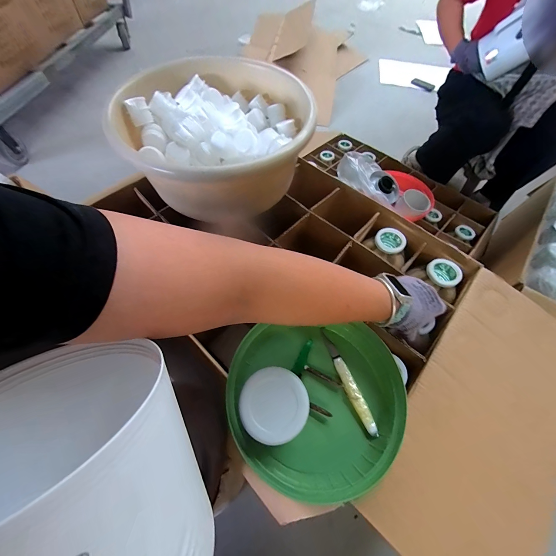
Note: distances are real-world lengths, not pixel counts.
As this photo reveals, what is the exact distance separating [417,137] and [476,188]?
28.83 inches

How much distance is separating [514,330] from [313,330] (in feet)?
1.15

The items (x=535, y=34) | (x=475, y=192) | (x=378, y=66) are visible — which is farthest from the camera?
(x=378, y=66)

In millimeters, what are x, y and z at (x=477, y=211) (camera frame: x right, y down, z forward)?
(680, -227, 859)

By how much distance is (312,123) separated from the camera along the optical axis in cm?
40.9

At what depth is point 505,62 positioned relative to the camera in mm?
769

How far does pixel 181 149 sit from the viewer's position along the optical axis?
1.422 ft

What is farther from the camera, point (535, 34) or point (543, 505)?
point (535, 34)

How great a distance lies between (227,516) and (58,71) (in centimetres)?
227.2

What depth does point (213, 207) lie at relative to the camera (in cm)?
45.3

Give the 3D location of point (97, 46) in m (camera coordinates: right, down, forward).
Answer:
(-1.275, -1.638, 1.779)

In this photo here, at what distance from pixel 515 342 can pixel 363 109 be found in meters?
1.74

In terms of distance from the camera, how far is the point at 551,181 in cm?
89.9

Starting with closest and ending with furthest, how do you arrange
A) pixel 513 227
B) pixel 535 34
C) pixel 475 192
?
pixel 535 34 < pixel 513 227 < pixel 475 192

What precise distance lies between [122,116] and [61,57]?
164.8 centimetres

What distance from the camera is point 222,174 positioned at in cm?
37.2

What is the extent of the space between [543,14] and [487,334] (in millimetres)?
928

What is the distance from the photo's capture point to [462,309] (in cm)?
42.9

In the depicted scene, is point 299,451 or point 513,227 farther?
point 513,227

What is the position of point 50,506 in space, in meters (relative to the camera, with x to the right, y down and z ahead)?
(-0.082, 0.083, 0.091)

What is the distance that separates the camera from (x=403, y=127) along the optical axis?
1625 millimetres

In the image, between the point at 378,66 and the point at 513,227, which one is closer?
the point at 513,227

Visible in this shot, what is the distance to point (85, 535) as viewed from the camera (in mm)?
101
